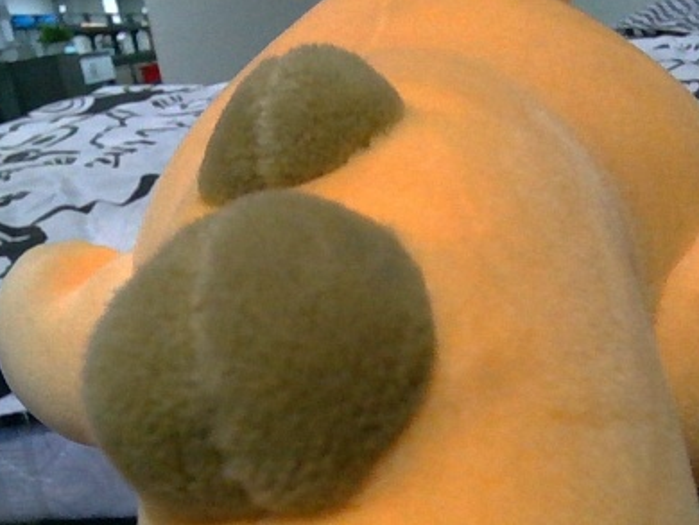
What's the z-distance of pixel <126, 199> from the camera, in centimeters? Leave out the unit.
53.7

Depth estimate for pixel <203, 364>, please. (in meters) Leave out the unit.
0.068

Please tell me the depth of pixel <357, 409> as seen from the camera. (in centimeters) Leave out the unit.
7.0

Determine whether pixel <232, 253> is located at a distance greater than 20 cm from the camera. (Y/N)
N

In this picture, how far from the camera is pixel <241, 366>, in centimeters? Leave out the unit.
6.8

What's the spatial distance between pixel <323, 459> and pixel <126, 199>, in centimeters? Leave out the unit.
50.0

